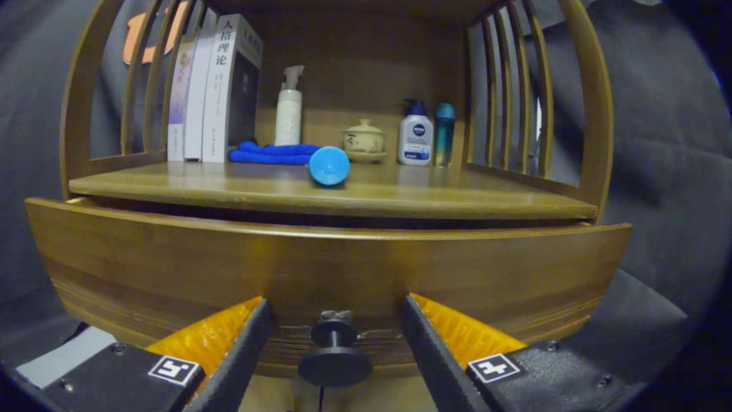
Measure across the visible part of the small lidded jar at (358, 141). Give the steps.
Actual size ~ 6.9 cm
Opposite edges: (343, 141), (385, 141)
Size in pixels = 385 - 343 = 42 px
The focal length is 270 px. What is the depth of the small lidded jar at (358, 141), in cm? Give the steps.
Depth = focal length * actual size / size in pixels = 270 * 6.9 / 42 = 44.4 cm
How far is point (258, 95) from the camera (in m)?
0.484
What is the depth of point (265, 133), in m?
0.501
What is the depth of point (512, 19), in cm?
27.8
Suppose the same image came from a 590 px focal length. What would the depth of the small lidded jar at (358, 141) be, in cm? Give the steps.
Depth = focal length * actual size / size in pixels = 590 * 6.9 / 42 = 96.9 cm
